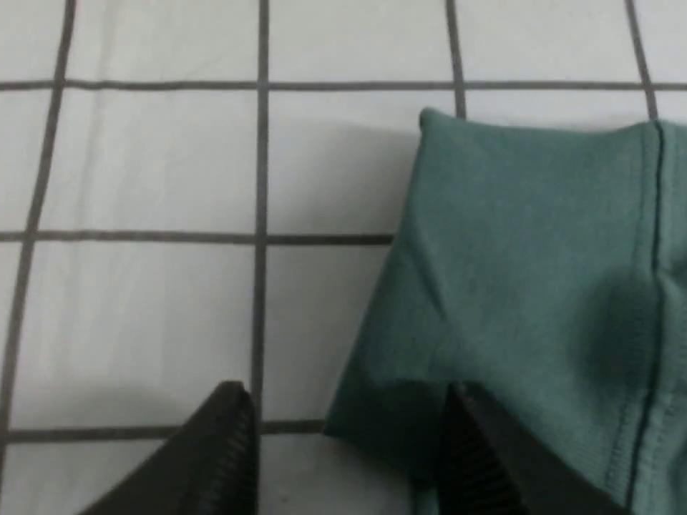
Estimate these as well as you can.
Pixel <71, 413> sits 5.1 inches from the camera.
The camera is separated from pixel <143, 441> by 5.1 inches.
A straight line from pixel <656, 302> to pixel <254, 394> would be 3.4 inches long.
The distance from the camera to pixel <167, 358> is 5.4 inches.
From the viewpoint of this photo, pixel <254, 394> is 5.3 inches away.
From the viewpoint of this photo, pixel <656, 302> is 5.3 inches away.
